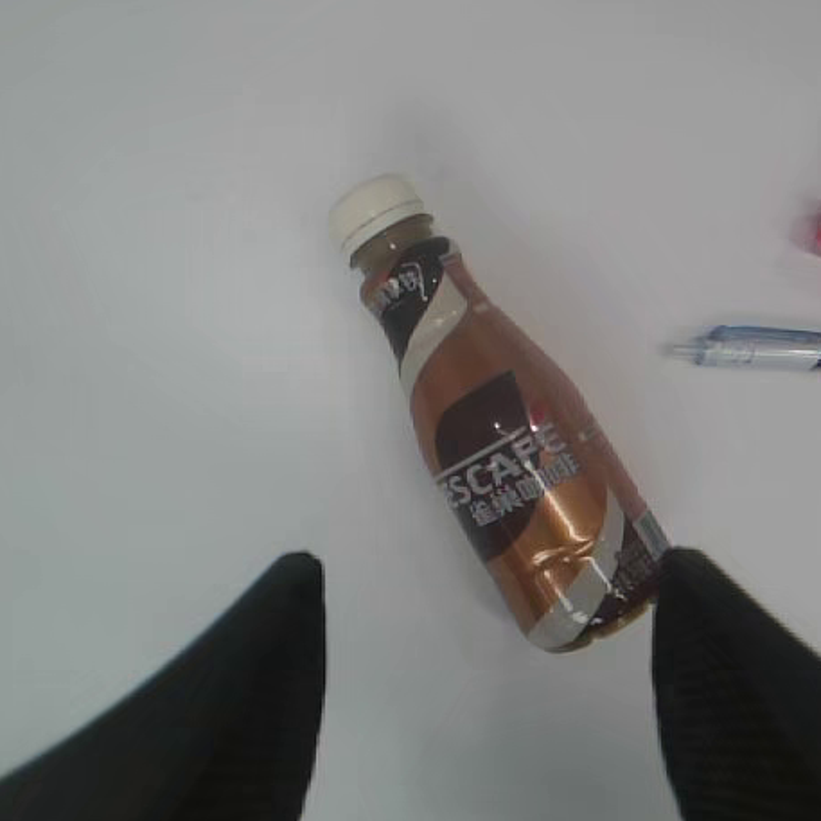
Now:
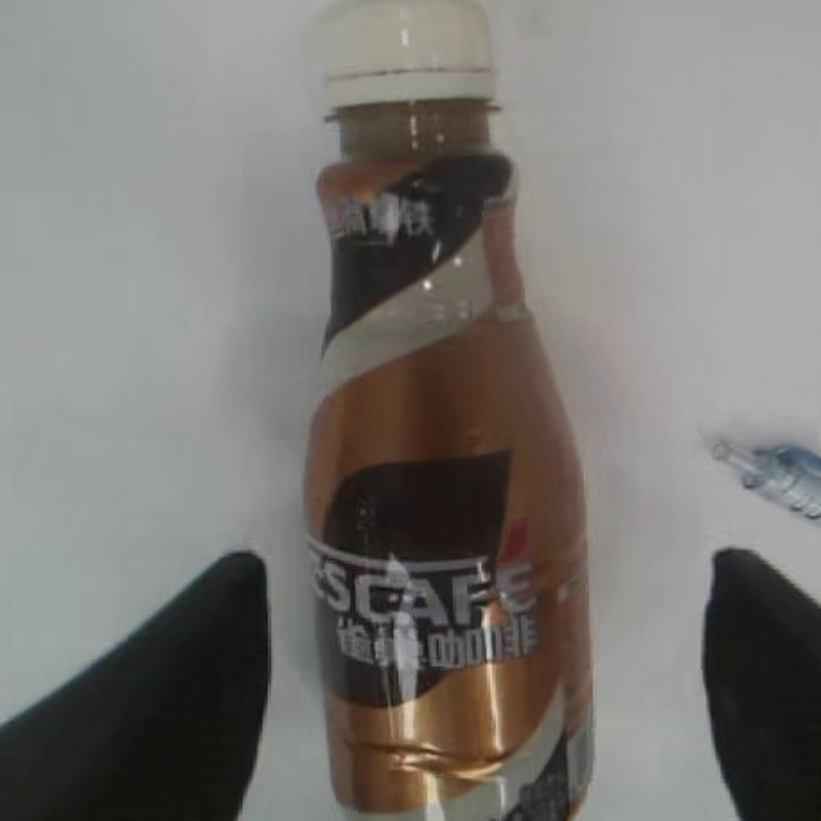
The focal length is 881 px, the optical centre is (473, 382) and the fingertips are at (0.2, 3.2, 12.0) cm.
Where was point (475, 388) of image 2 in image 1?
[477, 347]
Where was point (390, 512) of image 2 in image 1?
[465, 425]
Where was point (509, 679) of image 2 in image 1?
[572, 492]
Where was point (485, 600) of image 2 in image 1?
[536, 451]
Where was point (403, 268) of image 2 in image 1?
[414, 310]
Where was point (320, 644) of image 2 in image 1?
[471, 538]
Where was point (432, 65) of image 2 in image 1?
[385, 209]
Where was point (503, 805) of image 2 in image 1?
[607, 571]
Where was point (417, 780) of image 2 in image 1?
[545, 581]
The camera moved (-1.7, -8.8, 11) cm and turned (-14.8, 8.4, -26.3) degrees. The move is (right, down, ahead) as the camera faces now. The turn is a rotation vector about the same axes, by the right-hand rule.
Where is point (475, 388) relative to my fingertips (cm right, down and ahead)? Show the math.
In image 1: (477, 347)
Lens distortion: small
With the camera's turn undone = (477, 347) rotated by (14.8, -8.4, 26.3) degrees = (418, 94)
Shift in y = 94 - 388 = -294 px
Pixels from centre = 94 - 382 = -288 px
Depth = (focal length * move down - pixels from centre * move ahead) / shift = (881 * (-8.8) - (-288) * 11) / (-294) = (-7752.8 - (-3168)) / (-294) = -4584.8 / (-294) = 15.6 cm
Right of the camera = (x - centre x) * depth / focal length = (475 - 473) * 15.6 / 881 = 0.0 cm
Down from the camera = (y - centre y) * depth / focal length = (388 - 382) * 15.6 / 881 = 0.1 cm
From the fingertips = (right, down, depth) - fingertips = (0.0, 0.1, 15.6) - (0.2, 3.2, 12.0) = (-0.2, -3.1, 3.6) cm
Between the fingers? no
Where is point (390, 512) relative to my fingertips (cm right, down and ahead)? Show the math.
In image 1: (465, 425)
Lens distortion: small
With the camera's turn undone = (465, 425) rotated by (14.8, -8.4, 26.3) degrees = (371, 163)
Shift in y = 163 - 512 = -349 px
Pixels from centre = 163 - 382 = -219 px
Depth = (focal length * move down - pixels from centre * move ahead) / shift = (881 * (-8.8) - (-219) * 11) / (-349) = (-7752.8 - (-2409)) / (-349) = -5343.8 / (-349) = 15.3 cm
Right of the camera = (x - centre x) * depth / focal length = (390 - 473) * 15.3 / 881 = -1.4 cm
Down from the camera = (y - centre y) * depth / focal length = (512 - 382) * 15.3 / 881 = 2.3 cm
From the fingertips = (right, down, depth) - fingertips = (-1.4, 2.3, 15.3) - (0.2, 3.2, 12.0) = (-1.6, -0.9, 3.3) cm
Between the fingers? no
